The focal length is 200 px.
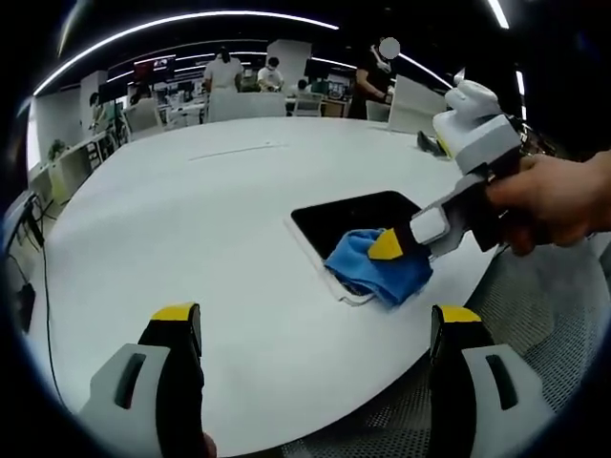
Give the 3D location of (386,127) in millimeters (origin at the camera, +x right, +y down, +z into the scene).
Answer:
(494, -697, 1185)

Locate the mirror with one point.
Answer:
[348,218]

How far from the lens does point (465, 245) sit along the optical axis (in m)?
0.281

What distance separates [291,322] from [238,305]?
55 millimetres

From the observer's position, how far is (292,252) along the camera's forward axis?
0.243 metres

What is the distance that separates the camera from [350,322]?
0.579ft

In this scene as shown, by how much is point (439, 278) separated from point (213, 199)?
0.373m

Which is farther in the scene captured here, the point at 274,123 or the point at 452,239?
the point at 274,123

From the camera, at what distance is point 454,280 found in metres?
0.221

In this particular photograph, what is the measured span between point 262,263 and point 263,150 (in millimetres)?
433

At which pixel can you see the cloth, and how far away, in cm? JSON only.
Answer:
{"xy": [371, 270], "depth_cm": 19.5}

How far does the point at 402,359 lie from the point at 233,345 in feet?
0.500

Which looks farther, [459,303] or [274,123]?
[274,123]

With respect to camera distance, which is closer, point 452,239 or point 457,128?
point 457,128

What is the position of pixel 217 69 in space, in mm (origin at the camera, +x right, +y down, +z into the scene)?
(-1060, -1774, 1506)

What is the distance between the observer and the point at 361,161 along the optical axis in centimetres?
53.2

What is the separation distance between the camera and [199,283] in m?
0.191

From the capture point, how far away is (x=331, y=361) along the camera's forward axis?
0.145 meters

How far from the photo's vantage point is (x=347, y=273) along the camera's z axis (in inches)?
7.89
